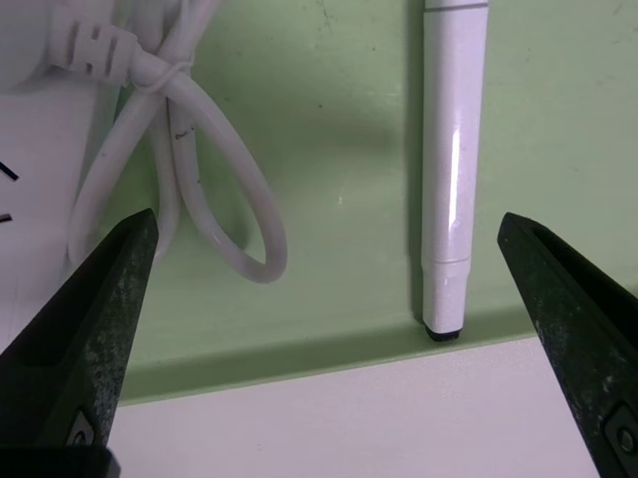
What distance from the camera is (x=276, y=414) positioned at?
19.6 centimetres

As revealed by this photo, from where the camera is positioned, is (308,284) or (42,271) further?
(308,284)

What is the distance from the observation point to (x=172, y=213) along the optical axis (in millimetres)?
147

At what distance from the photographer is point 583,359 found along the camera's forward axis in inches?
3.60

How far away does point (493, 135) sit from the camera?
16.4 cm

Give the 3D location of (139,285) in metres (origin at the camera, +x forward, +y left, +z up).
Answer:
(0.109, 0.043, -0.011)

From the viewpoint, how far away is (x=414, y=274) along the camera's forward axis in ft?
0.59

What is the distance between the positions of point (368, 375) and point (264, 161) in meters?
0.10

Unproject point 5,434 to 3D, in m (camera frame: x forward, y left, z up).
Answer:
(0.060, 0.043, -0.027)

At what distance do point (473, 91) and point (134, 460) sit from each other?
0.19 meters

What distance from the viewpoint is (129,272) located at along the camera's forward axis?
99 mm

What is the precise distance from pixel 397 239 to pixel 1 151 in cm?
12.6

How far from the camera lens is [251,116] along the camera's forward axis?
0.468ft

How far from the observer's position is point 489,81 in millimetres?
156

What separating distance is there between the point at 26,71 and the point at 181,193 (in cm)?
6.4

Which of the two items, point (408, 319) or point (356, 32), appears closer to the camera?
point (356, 32)

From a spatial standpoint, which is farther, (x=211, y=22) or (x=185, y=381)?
(x=185, y=381)

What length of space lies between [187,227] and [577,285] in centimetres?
11.2

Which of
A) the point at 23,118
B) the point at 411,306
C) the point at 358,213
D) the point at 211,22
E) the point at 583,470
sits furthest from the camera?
the point at 583,470

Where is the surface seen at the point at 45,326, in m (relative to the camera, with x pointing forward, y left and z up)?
(0.078, 0.048, -0.016)

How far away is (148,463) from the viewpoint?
0.19 meters

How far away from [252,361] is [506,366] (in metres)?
0.12

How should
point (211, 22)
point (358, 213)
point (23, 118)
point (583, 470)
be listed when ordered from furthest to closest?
1. point (583, 470)
2. point (358, 213)
3. point (211, 22)
4. point (23, 118)
